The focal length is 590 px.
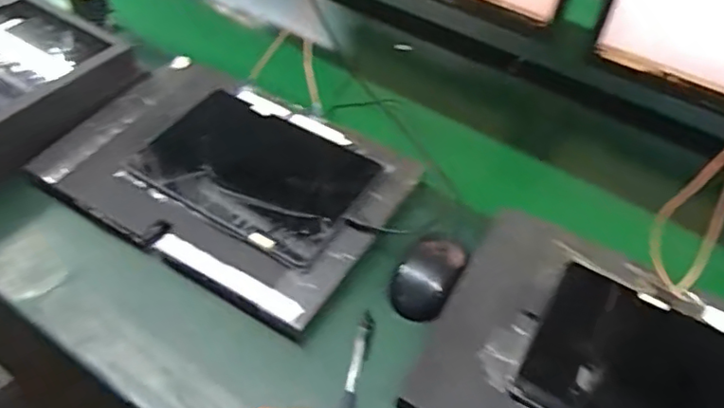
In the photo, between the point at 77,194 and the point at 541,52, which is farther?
the point at 541,52

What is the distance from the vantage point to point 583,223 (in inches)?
29.22

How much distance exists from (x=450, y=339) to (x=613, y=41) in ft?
1.628

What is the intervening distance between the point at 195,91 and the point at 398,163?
0.279 metres

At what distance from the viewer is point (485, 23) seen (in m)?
0.894

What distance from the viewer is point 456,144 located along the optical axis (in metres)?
0.814

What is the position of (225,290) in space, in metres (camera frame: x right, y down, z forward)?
(-0.137, 0.087, 0.591)

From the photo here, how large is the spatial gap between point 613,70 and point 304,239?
20.62 inches

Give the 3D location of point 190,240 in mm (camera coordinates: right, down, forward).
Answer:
(-176, 37, 607)

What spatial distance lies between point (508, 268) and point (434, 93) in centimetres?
40.9

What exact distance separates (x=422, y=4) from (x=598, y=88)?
0.299m

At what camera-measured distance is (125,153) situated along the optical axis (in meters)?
0.673

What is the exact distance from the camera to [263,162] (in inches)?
26.29

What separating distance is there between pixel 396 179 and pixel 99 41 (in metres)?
0.430

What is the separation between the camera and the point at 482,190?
2.620ft

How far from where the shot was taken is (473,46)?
0.912 m

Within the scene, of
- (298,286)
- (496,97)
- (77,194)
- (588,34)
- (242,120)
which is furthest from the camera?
(496,97)

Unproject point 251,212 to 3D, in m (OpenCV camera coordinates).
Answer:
(-0.116, 0.008, 0.620)

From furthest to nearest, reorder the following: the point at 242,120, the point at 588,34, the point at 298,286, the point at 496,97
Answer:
the point at 496,97, the point at 588,34, the point at 242,120, the point at 298,286

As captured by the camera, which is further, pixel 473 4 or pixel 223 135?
pixel 473 4

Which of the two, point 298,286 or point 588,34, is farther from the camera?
point 588,34

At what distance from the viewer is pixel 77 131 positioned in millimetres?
699

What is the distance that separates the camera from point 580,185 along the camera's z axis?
0.757m
